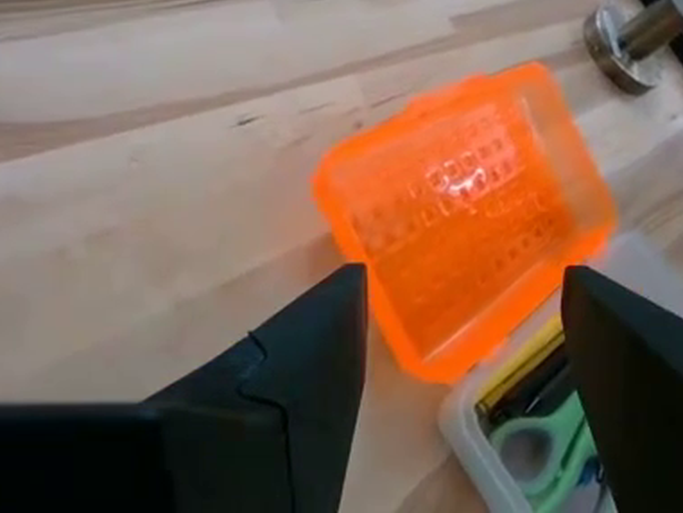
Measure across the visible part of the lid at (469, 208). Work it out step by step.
True size ≈ 14.3 cm
Opposite edges: (414, 99), (524, 316)
Apparent size = √((524 − 414)² + (316 − 99)²) = 243 px
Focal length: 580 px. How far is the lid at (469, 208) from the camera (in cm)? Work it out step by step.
Depth = focal length × true size / apparent size = 580 × 14.3 / 243 = 34.1 cm
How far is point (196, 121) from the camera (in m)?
0.306
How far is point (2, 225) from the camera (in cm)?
23.8
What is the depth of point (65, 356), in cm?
23.2
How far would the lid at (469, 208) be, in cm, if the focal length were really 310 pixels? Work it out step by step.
Depth = focal length × true size / apparent size = 310 × 14.3 / 243 = 18.2 cm
